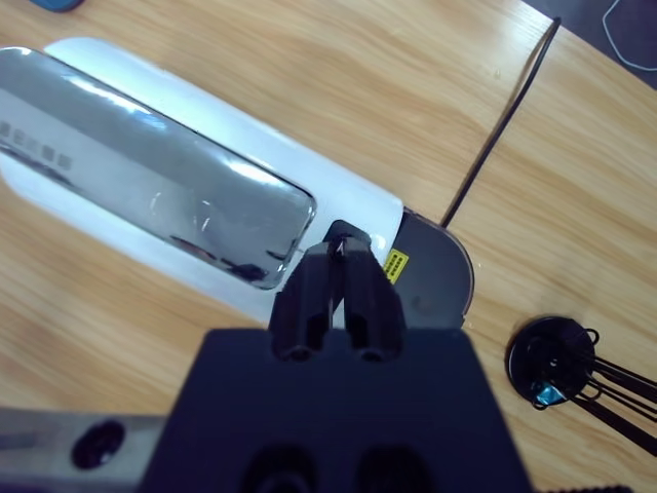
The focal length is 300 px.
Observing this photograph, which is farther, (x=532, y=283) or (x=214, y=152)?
(x=532, y=283)

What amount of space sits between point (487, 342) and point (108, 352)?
0.454m

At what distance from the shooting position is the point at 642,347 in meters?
0.377

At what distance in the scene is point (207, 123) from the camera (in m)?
0.143

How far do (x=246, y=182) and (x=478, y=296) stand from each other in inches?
12.68

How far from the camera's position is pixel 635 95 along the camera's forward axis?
35.1 centimetres

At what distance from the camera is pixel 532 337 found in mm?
364

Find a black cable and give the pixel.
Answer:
(503, 123)

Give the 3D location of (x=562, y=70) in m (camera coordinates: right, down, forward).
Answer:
(0.263, -0.222, 0.348)

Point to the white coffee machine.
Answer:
(309, 196)

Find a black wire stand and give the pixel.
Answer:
(554, 359)

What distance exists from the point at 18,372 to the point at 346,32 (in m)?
0.560

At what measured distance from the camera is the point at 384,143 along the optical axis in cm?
35.1

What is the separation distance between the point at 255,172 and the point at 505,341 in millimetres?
365

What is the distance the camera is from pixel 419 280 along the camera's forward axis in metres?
0.194

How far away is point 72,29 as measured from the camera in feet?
1.091

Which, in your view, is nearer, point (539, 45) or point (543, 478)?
point (539, 45)

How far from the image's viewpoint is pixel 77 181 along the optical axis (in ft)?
0.448

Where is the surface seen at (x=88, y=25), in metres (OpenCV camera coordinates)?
(-0.283, -0.269, 0.333)

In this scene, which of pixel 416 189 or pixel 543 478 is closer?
pixel 416 189
